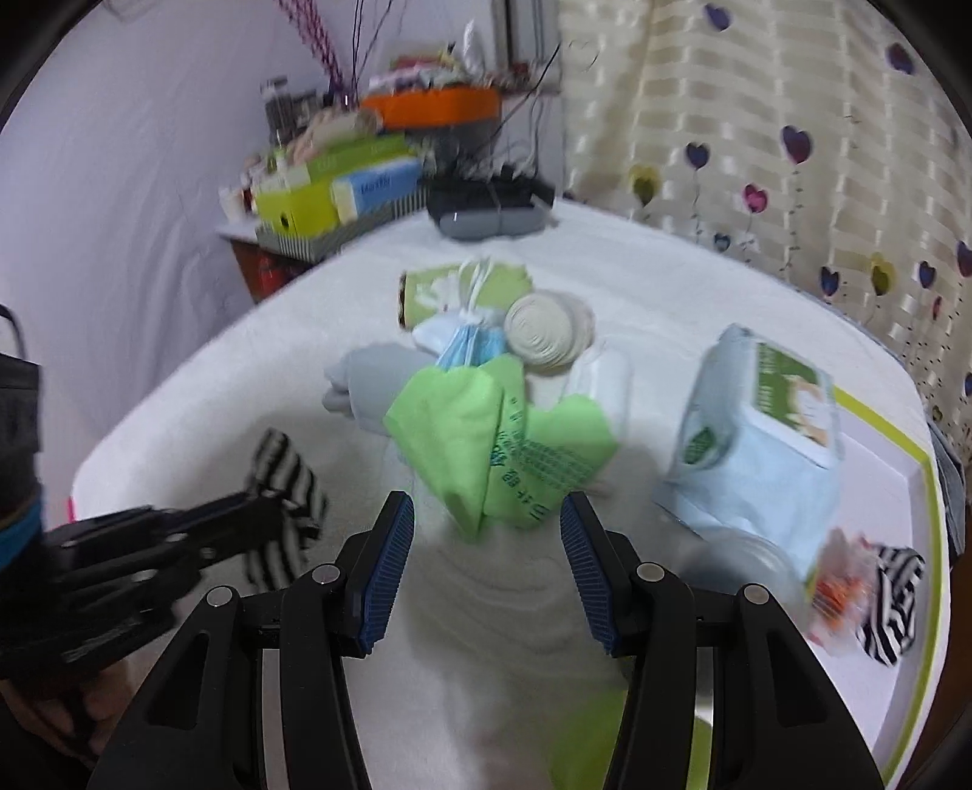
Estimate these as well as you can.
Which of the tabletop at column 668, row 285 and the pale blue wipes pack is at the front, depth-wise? The pale blue wipes pack
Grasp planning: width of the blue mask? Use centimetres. Approx. 2 cm
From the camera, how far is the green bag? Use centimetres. Approx. 18 cm
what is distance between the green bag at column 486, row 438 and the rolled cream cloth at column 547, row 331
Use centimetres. Approx. 7 cm
